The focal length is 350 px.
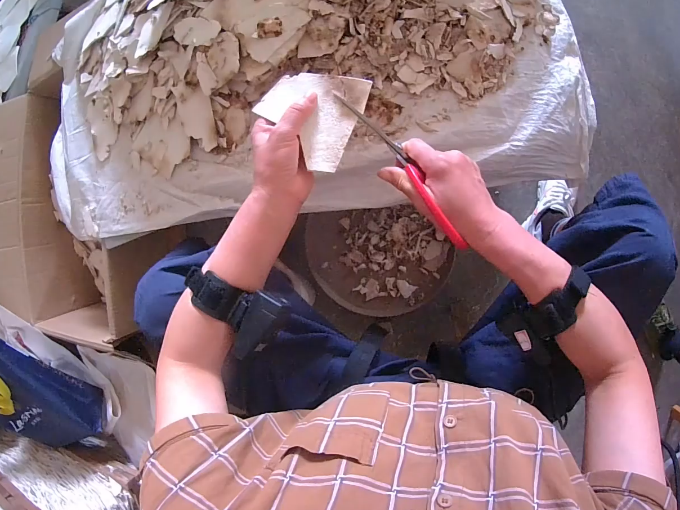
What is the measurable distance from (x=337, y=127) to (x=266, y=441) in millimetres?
294

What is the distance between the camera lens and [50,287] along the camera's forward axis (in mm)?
677

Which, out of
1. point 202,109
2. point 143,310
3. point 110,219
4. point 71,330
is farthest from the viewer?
point 71,330

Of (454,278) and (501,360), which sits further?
(454,278)

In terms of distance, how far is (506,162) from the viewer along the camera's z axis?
401mm

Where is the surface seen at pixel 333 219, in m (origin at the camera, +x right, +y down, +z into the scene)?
(-0.013, -0.075, 0.719)

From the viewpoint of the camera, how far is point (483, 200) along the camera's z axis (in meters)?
0.30

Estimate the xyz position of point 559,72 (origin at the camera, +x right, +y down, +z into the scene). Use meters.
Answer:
(0.305, -0.253, 0.353)

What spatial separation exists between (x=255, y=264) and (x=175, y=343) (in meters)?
0.11

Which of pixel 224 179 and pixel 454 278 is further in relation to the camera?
pixel 454 278

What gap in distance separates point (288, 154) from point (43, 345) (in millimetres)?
905

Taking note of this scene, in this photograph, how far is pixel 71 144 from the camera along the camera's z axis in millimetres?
508

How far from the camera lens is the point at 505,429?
8.59 inches

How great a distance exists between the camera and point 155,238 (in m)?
0.87

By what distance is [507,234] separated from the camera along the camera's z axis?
28.6cm

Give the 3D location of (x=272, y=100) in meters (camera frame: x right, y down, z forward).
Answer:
(-0.064, -0.156, 0.316)

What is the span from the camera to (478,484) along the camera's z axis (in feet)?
0.64

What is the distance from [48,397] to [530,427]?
84.8 cm

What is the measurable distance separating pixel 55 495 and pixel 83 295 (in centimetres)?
57.8

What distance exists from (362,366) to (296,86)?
33.4 cm

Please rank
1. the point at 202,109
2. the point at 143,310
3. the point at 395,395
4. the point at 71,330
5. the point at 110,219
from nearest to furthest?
1. the point at 395,395
2. the point at 143,310
3. the point at 202,109
4. the point at 110,219
5. the point at 71,330

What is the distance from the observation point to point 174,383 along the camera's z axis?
0.923ft

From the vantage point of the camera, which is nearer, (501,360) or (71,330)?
(501,360)
